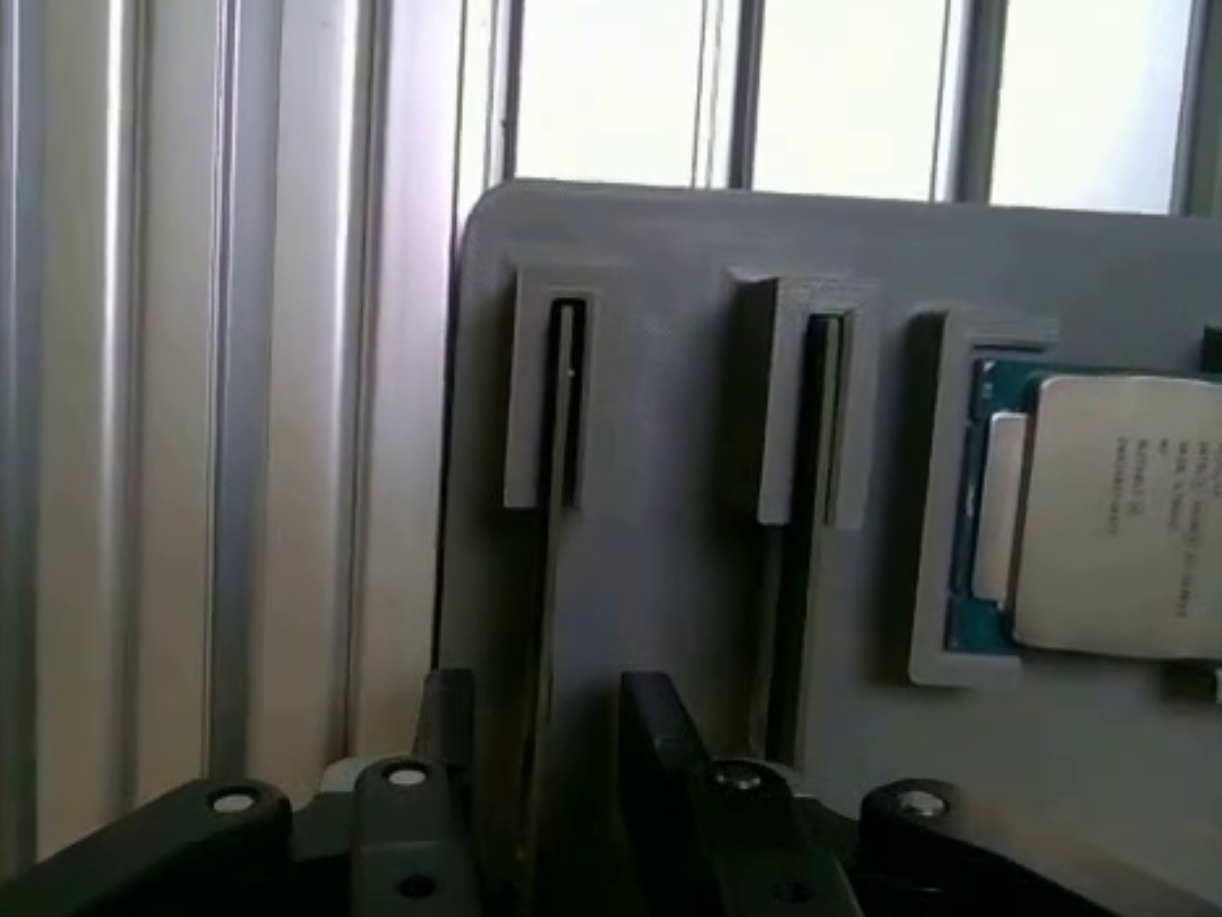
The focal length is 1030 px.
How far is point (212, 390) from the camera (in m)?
0.18
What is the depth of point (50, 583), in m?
0.18
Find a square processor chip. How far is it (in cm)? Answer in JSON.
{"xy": [1152, 515], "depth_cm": 15.2}
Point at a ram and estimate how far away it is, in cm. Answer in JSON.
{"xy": [565, 421], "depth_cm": 14.6}
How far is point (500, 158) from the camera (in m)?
0.17
